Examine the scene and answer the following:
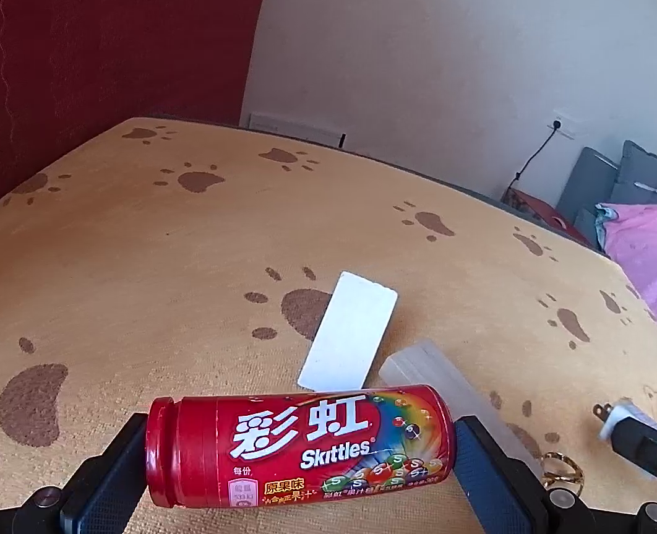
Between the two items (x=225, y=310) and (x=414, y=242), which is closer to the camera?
(x=225, y=310)

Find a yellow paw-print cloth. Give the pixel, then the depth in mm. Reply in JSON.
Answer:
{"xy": [179, 275], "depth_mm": 210}

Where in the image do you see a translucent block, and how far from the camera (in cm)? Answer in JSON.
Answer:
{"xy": [416, 365], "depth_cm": 16.3}

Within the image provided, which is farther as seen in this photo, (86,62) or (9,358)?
(86,62)

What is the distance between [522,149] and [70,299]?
5.840 ft

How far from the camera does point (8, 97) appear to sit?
0.214 meters

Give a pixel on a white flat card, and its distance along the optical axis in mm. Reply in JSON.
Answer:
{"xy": [348, 340], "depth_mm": 175}

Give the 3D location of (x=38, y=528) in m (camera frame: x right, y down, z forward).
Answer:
(-0.056, 0.049, 0.044)

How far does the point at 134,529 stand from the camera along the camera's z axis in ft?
0.318

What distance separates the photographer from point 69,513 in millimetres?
52

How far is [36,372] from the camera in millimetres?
132

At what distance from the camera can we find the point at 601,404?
21.8 cm

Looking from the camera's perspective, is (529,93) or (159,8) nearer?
(159,8)

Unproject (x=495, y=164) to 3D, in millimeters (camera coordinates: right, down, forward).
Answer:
(751, -474, 1567)

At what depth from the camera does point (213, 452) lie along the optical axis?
86 millimetres

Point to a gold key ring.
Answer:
[558,470]

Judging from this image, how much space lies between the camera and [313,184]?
1.171 ft

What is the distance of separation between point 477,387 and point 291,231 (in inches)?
6.60

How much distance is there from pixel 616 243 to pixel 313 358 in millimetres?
1616

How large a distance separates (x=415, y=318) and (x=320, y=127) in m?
1.443

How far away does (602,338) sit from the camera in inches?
11.61
